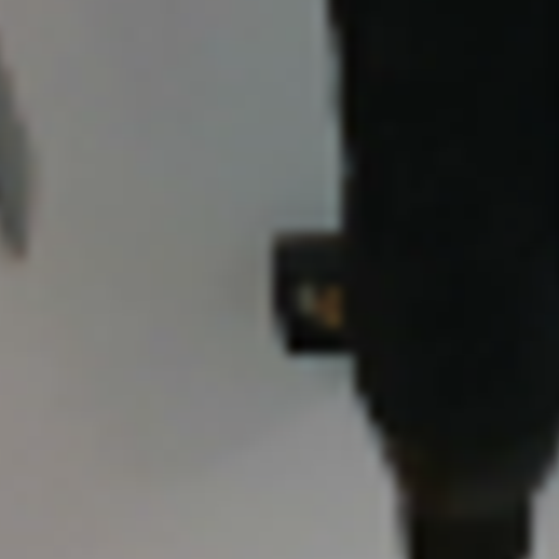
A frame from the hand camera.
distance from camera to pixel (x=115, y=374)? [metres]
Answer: Around 0.297 m.
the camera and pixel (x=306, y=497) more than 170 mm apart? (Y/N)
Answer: Y.
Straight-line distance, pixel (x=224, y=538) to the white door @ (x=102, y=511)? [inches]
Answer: Around 1.1 in.
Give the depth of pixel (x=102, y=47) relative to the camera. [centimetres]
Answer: Around 25.0 cm.
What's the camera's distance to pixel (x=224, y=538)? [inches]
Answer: Around 12.8 in.
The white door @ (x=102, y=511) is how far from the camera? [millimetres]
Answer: Around 323 mm.
